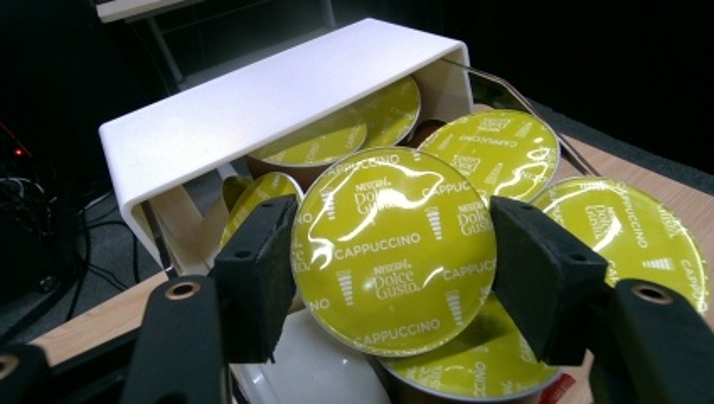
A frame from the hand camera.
Edge to edge, the yellow coffee pod at pixel (393,253) spans 4.6 centimetres.
The nearer to the camera, of the yellow coffee pod at pixel (393,253) and the white rack, is the yellow coffee pod.
